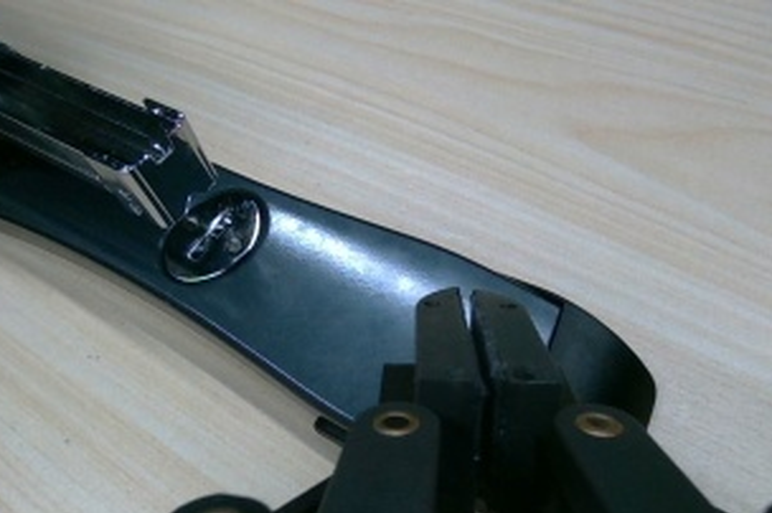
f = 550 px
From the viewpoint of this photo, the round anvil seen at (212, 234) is 5.2in away.
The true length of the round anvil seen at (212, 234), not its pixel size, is 1.1in.
